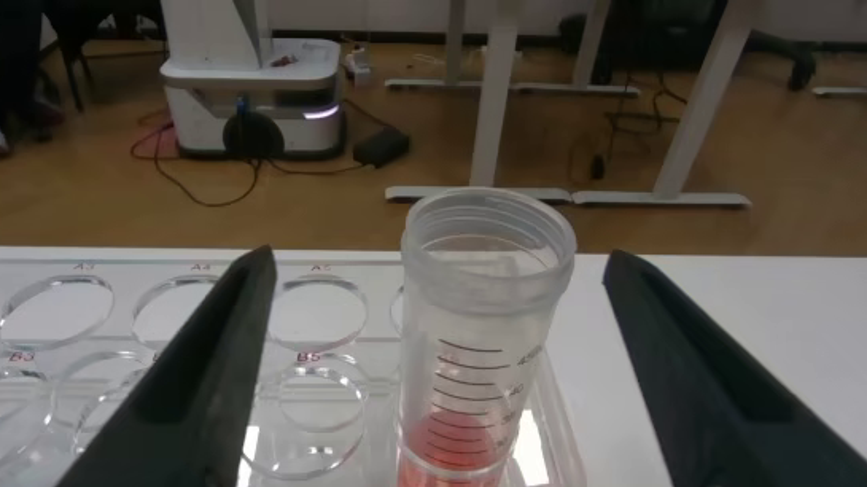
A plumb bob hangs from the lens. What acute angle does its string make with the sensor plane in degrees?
37 degrees

